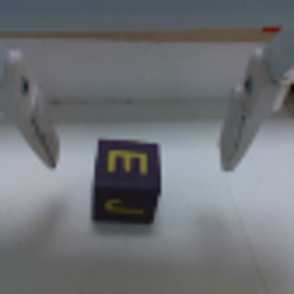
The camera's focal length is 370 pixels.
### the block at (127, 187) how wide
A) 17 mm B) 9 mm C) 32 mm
C)

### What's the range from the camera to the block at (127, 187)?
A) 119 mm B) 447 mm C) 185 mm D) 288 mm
C)

